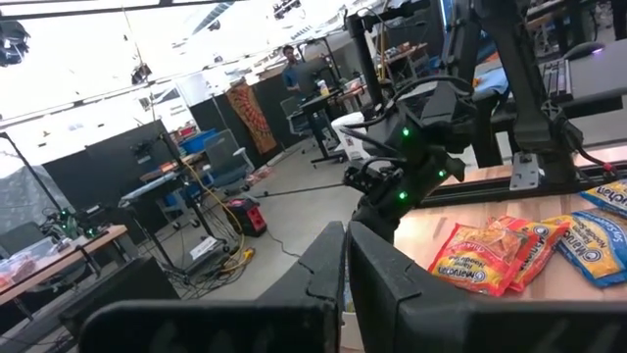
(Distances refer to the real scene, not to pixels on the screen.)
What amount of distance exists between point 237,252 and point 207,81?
299.2 centimetres

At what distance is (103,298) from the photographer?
1.969m

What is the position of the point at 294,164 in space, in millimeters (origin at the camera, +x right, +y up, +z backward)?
(-379, 264, -5481)

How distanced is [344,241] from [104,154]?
320.0 centimetres

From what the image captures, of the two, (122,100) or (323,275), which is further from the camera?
(122,100)

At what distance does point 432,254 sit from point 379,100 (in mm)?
771

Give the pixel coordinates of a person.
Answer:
(291, 61)

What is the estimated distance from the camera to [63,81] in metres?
3.696

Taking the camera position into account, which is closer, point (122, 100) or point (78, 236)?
point (78, 236)

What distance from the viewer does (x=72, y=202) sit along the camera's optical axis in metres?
3.463

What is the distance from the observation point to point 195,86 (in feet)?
15.912

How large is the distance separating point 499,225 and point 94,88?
4762mm

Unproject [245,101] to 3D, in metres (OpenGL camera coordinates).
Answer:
(-1.153, 1.267, -5.152)

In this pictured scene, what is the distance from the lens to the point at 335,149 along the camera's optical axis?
15.668 ft

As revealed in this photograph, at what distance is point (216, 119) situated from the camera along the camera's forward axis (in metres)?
5.015

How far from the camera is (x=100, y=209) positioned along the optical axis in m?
2.583

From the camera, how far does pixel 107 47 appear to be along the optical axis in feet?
12.928

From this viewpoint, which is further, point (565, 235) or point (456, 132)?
point (565, 235)
